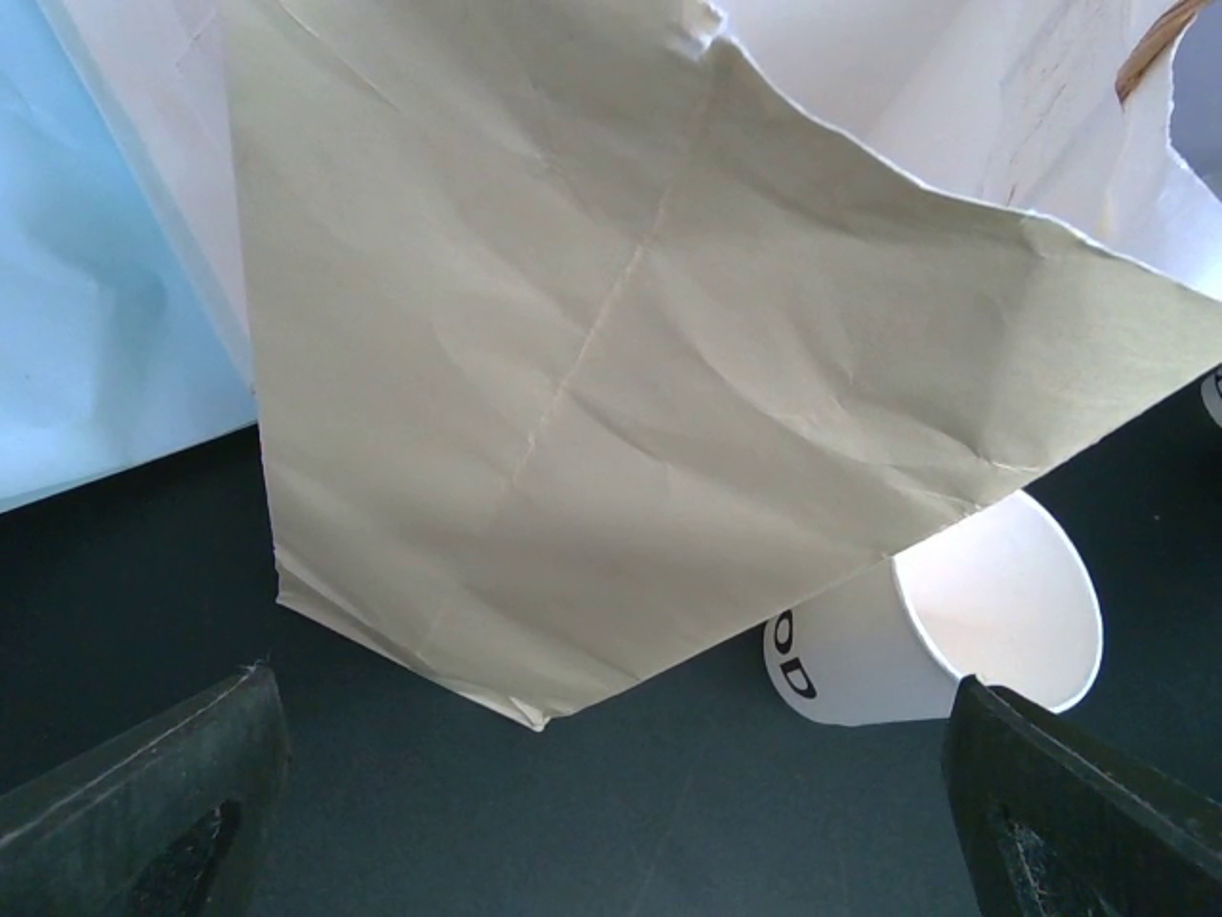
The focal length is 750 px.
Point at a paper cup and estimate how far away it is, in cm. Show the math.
Location: (990, 600)
Opposite edges: (813, 718), (1088, 577)
Size in the image = √((1088 - 813)² + (718 - 577)²) = 309 px
Real size ≈ 12.1 cm
Distance = focal length × real size / size in the image = 750 × 12.1 / 309 = 29.4 cm
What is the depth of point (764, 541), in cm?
12.3
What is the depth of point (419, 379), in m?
0.13
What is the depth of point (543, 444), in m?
0.13
